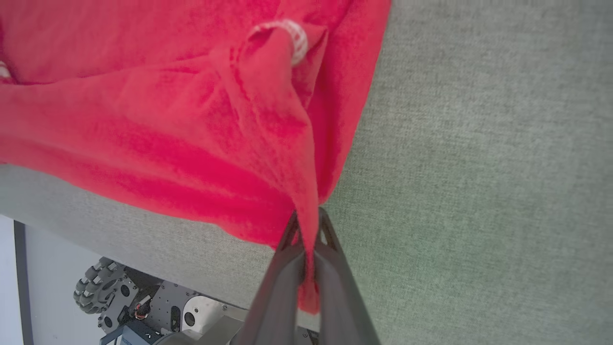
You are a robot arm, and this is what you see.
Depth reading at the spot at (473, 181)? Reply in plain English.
The spot at (473, 181) sits 9.5 cm from the camera.
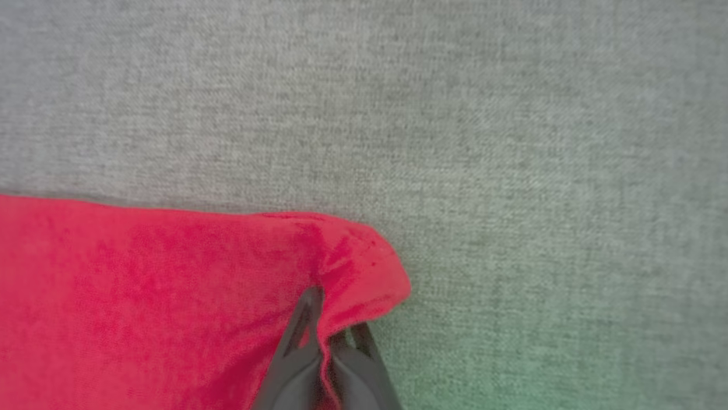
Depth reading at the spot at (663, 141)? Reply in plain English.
The spot at (663, 141) sits 10.3 cm from the camera.
